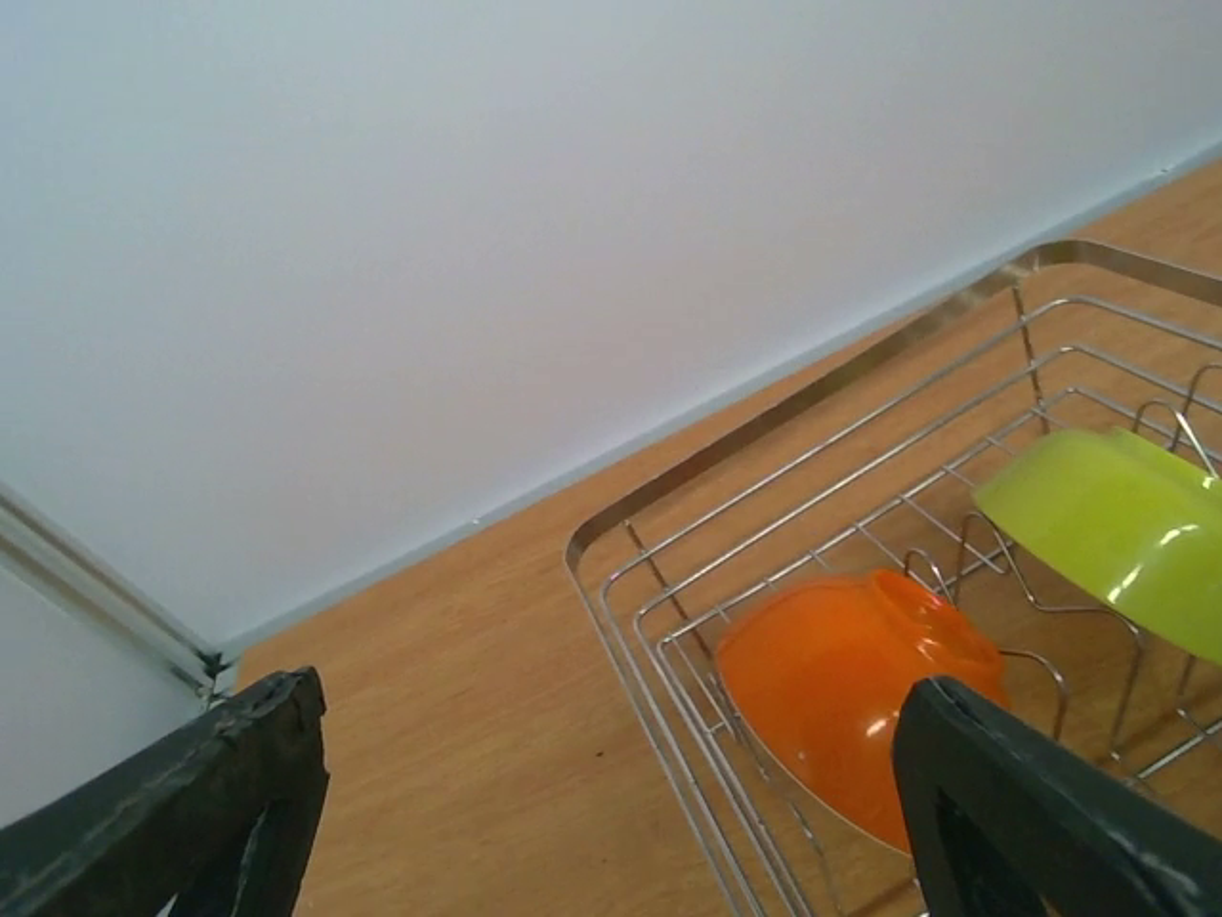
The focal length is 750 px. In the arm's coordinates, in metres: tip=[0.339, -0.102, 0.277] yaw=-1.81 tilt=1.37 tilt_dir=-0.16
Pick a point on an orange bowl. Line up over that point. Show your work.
Orange bowl: pixel (841, 688)
Going straight down, the gripper lands: below the image
Gap right in the image: about 0.021 m
Gap up in the image: about 0.095 m
Image right, in the arm's axes = (cos(yaw), sin(yaw)) = (cos(-1.81), sin(-1.81)) = (-0.237, -0.972)
Image up, in the arm's axes = (-sin(yaw), cos(yaw)) = (0.972, -0.237)
Move = gap right * image right + gap up * image up = 0.021 * (-0.237, -0.972) + 0.095 * (0.972, -0.237) = (0.087, -0.043) m
New position = tip + move = (0.339, -0.102) + (0.087, -0.043) = (0.426, -0.145) m
Distance to move = sqrt(0.087^2 + (-0.043)^2) = 0.097 m
Already lined up (within 0.02 m)? 0.097 >= 0.02, so no
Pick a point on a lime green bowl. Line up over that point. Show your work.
Lime green bowl: pixel (1117, 535)
Going straight down, the gripper lands: below the image
Gap right in the image: about 0.126 m
Gap up in the image: about 0.134 m
Image right, in the arm's axes = (cos(yaw), sin(yaw)) = (cos(-1.81), sin(-1.81)) = (-0.237, -0.972)
Image up, in the arm's axes = (-sin(yaw), cos(yaw)) = (0.972, -0.237)
Move = gap right * image right + gap up * image up = 0.126 * (-0.237, -0.972) + 0.134 * (0.972, -0.237) = (0.100, -0.154) m
New position = tip + move = (0.339, -0.102) + (0.100, -0.154) = (0.439, -0.256) m
Distance to move = sqrt(0.100^2 + (-0.154)^2) = 0.184 m
Already lined up (within 0.02 m)? 0.184 >= 0.02, so no
